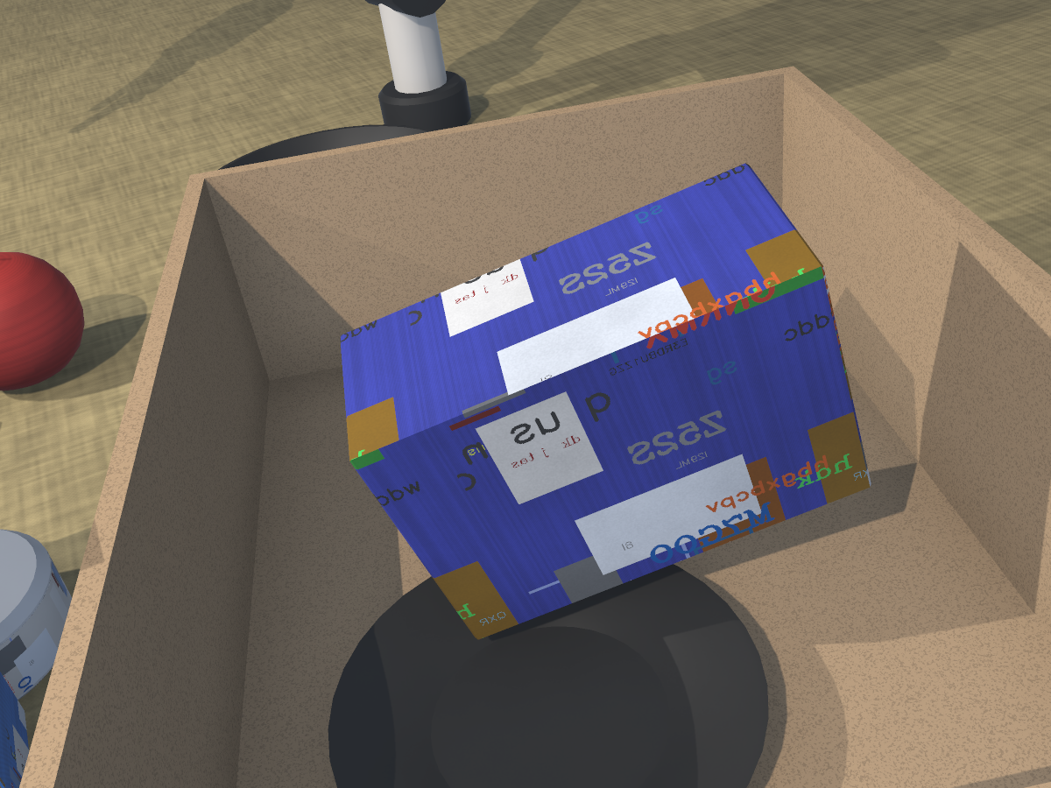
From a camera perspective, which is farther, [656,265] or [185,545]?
[185,545]

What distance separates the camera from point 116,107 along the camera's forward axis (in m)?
1.011

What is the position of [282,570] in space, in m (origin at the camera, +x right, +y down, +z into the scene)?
(-0.102, 0.074, 0.443)

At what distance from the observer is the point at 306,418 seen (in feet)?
1.749

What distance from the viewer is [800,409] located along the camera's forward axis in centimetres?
33.7

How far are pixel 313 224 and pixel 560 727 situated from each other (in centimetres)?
28.2

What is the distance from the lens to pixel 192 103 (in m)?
0.990

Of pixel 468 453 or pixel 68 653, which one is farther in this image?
pixel 468 453

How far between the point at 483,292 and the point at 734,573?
0.151 metres

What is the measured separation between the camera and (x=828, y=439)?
34.8 centimetres

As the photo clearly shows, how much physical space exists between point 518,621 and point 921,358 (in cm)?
19.4

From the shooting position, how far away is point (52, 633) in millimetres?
412

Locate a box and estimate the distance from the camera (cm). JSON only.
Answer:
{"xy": [607, 404], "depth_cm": 32.0}

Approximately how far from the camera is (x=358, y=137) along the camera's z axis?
0.735 m

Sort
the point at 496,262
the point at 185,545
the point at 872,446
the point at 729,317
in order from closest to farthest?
the point at 729,317
the point at 185,545
the point at 872,446
the point at 496,262

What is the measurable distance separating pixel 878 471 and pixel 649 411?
16.7cm

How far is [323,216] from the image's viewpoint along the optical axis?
0.521 meters

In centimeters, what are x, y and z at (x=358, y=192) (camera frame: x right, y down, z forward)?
(-8.2, -9.9, 51.7)
